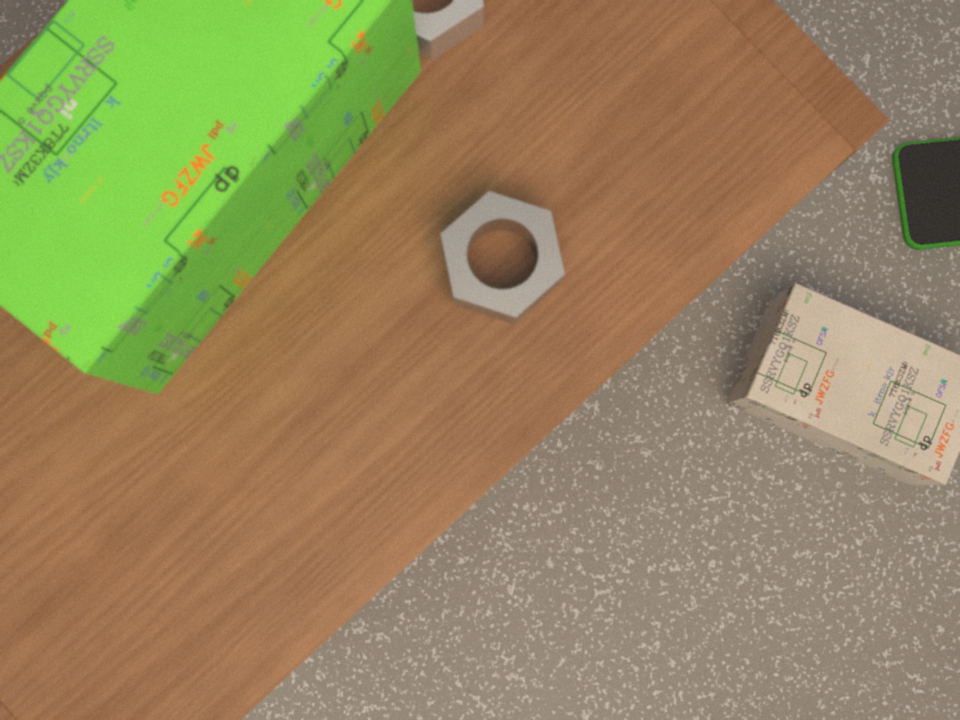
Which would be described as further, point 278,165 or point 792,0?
point 792,0

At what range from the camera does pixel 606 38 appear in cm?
38.7

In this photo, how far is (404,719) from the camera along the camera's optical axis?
793mm

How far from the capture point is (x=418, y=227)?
0.381 m

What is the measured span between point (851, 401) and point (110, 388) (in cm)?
49.5

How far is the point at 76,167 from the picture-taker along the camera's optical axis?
1.014ft

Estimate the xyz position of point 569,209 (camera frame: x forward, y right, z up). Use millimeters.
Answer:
(382, 27, 45)

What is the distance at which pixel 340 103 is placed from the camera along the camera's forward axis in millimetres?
336

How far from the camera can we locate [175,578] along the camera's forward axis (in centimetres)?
37.1

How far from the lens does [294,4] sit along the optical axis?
0.313 meters

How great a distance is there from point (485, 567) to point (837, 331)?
25.8 cm

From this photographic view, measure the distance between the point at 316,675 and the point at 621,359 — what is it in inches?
19.02

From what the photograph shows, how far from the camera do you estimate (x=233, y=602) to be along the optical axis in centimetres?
37.0

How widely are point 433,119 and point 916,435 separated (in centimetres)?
46.6

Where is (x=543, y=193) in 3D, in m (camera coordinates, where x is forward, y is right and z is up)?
(0.382, 0.019, 0.050)

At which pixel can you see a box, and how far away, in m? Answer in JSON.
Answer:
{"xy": [854, 386], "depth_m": 0.750}

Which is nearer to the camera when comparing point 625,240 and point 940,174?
point 625,240

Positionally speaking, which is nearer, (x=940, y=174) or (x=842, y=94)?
(x=842, y=94)
